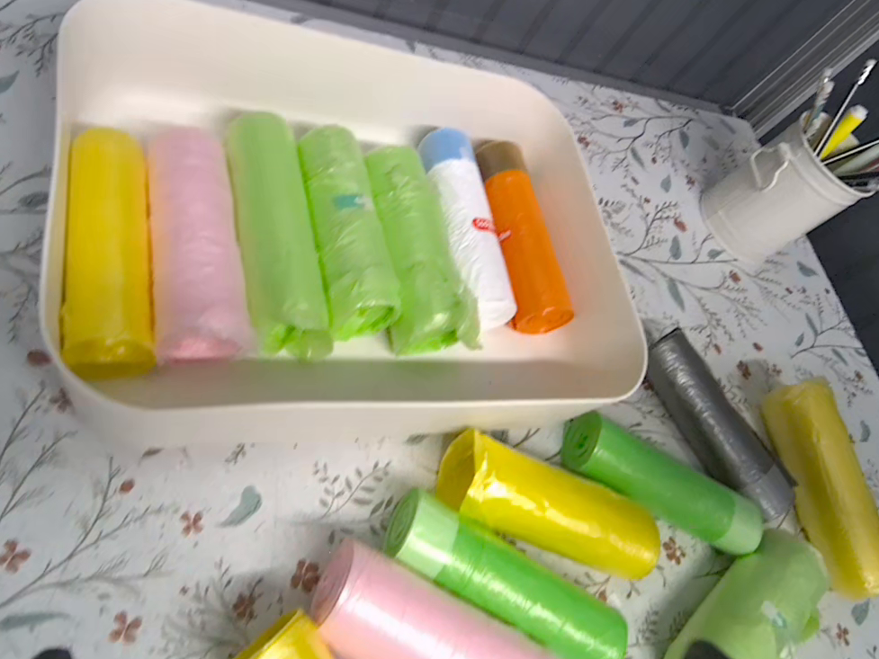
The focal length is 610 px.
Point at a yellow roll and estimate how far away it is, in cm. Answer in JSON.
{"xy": [807, 430], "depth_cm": 49.6}
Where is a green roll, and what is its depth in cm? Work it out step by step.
Pixel: (603, 452)
Edges: (566, 431), (761, 540)
Span in the image = sqrt((761 - 566)^2 + (540 - 431)^2) = 223 px
Actual span: about 15.3 cm
Distance = focal length * actual span / span in the image = 610 * 15.3 / 223 = 41.9 cm
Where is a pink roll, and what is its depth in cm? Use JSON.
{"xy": [393, 624], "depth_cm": 29.4}
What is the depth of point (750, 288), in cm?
61.7
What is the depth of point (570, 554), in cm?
37.3
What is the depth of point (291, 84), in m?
0.438
